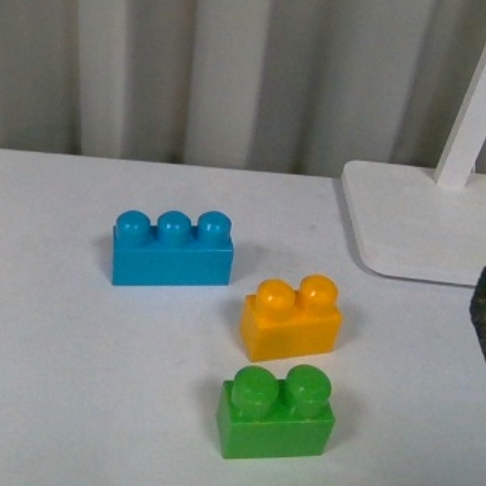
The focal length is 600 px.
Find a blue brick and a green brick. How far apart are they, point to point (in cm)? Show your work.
Blue brick: pixel (170, 253), depth ≈ 47.9 cm
Green brick: pixel (268, 416), depth ≈ 35.7 cm
Offset across the image ≈ 9.9 cm
Depth offset = 47.9 − 35.7 = 12.2 cm
Distance = √(offset across the image² + depth offset²) = √(9.9² + 12.2²) = 15.7 cm
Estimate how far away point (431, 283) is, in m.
0.525
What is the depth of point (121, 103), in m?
0.666
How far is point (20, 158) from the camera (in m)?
0.661
